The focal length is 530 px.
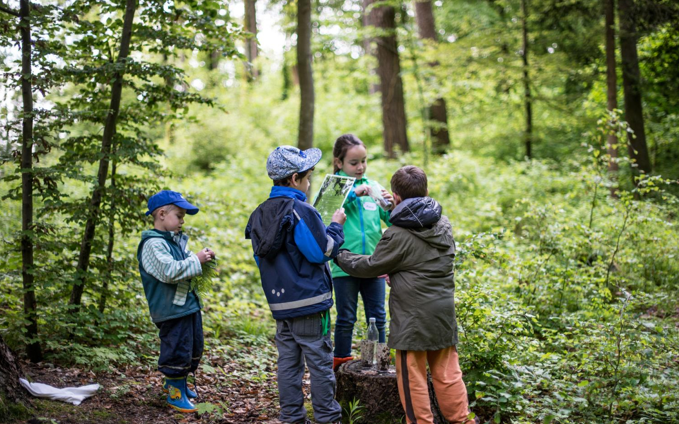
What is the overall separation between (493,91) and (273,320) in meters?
14.1

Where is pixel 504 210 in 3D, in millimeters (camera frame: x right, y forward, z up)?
(3505, 11193, 33)

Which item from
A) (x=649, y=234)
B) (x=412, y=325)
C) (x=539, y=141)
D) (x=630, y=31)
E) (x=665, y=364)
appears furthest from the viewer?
(x=539, y=141)

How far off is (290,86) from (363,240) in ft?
79.9

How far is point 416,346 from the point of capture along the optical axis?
3515 mm

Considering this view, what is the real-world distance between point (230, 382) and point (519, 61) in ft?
41.7

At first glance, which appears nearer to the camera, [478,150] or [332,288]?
[332,288]

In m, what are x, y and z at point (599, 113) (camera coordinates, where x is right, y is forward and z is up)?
(6.39, 12.92, 2.42)

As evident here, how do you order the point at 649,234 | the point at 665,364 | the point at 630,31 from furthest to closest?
the point at 630,31, the point at 649,234, the point at 665,364

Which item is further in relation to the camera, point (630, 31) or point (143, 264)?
point (630, 31)

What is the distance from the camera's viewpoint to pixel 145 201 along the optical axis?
5.25 meters

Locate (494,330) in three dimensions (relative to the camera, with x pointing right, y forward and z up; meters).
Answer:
(1.34, 4.57, -1.03)

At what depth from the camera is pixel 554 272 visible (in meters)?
6.37

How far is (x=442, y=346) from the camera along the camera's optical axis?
3559mm

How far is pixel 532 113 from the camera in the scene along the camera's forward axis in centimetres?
1683

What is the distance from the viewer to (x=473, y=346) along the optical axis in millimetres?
4241

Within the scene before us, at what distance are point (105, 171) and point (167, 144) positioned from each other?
586 inches

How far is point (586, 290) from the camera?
19.2 feet

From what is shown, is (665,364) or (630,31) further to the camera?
(630,31)

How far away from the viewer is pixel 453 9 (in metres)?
20.6

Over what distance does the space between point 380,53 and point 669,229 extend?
8523mm

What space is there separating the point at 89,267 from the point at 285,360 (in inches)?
101

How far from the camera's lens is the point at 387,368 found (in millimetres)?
4203
